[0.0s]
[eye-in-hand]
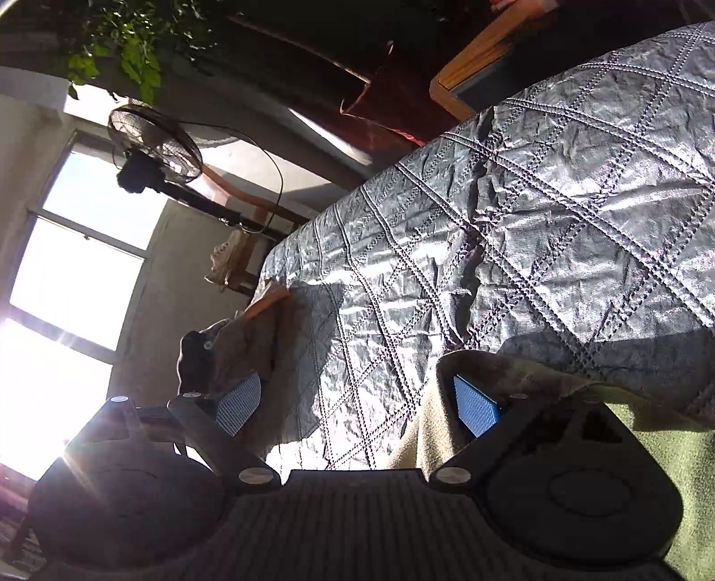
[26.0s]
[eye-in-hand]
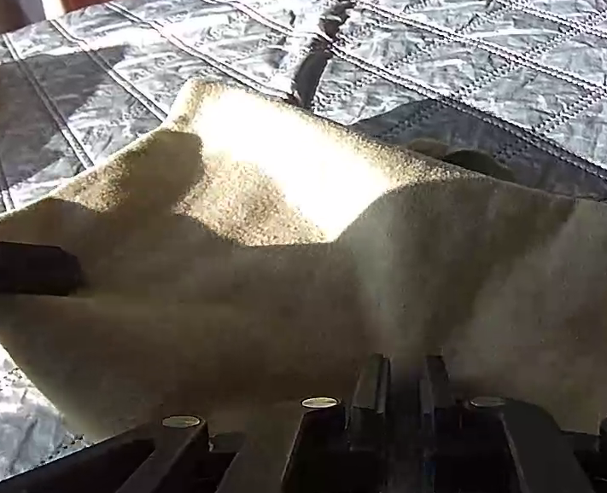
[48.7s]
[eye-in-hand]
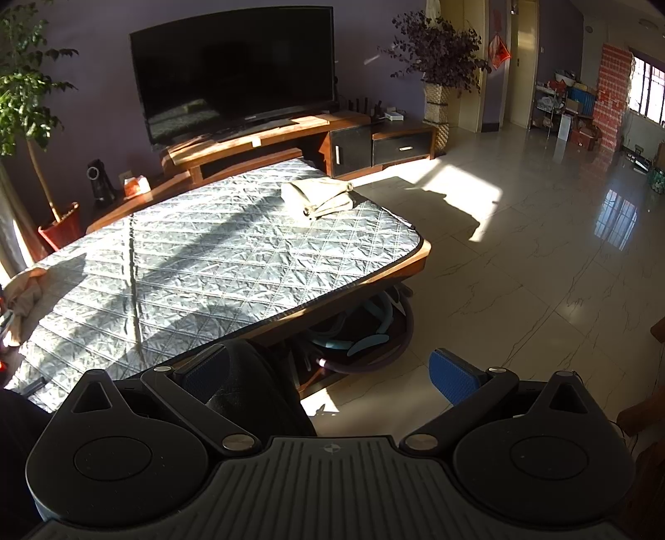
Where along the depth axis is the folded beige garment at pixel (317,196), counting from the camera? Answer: 30.4 in or so.
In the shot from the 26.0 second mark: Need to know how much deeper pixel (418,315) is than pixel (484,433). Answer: Pixel (418,315) is 2.2 in farther back.
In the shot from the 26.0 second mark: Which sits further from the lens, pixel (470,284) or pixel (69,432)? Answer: Pixel (69,432), I'd say.
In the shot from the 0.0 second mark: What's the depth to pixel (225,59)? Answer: The camera is 30.4 in from pixel (225,59).
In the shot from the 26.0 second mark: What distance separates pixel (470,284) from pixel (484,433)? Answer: I get 2.5 in.
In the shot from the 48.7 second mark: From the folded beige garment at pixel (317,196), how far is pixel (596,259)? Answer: Close to 61.3 in.
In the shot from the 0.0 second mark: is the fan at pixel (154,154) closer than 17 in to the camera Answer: no
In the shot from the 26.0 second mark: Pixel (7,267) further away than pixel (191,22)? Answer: no
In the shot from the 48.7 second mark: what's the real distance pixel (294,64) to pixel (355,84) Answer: I get 25.4 in.
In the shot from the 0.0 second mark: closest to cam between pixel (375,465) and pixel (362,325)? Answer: Pixel (375,465) sits closer.
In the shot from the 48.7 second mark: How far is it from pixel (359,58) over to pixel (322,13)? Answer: Looks like 23.4 in.
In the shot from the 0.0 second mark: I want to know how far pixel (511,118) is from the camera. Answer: Roughly 7.5 in from the viewpoint.
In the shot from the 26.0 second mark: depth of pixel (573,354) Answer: Roughly 5.5 in.
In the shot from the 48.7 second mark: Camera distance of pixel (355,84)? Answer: 73.0 in.
